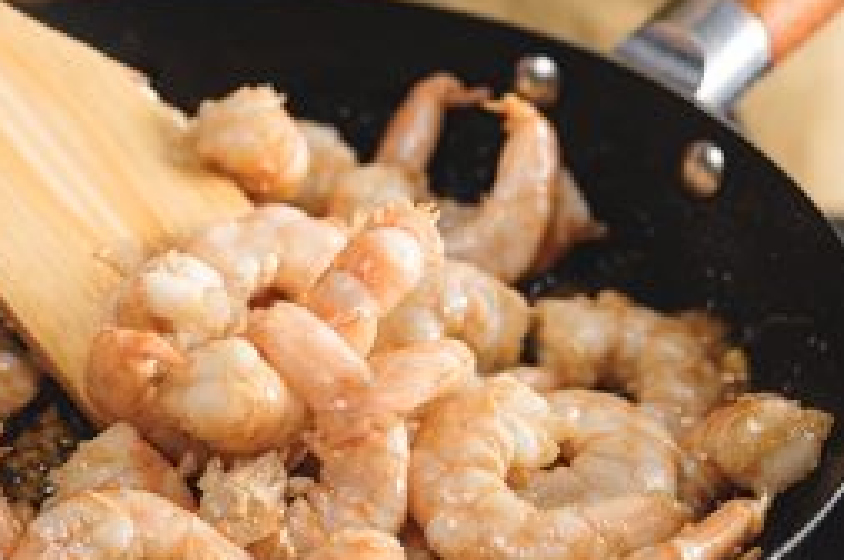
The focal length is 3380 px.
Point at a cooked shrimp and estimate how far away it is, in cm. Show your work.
Location: (498, 511)
Endpoints: (418, 438), (648, 545)
Span in the image = √((648 − 418)² + (545 − 438)²) = 254 px
Real span ≈ 5.2 cm
Distance = focal length × real span / span in the image = 3380 × 5.2 / 254 = 69.2 cm
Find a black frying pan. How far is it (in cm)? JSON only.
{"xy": [348, 81], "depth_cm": 82.0}
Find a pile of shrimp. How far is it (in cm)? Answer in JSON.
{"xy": [341, 425], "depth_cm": 71.1}
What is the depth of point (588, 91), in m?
0.800
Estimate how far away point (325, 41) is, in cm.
81.5
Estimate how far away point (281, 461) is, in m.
0.721
